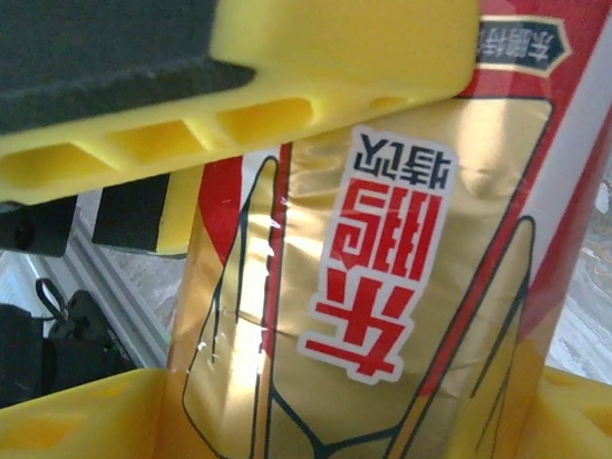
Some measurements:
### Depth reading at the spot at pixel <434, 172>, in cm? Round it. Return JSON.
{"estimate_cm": 6}

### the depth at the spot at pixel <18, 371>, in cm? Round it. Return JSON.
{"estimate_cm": 34}

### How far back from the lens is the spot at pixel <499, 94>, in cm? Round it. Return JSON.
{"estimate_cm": 6}

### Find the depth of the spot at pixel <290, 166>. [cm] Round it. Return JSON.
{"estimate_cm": 6}

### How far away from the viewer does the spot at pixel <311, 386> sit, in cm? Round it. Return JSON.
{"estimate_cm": 7}

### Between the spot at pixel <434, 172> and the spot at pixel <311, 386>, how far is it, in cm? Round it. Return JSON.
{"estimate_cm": 4}

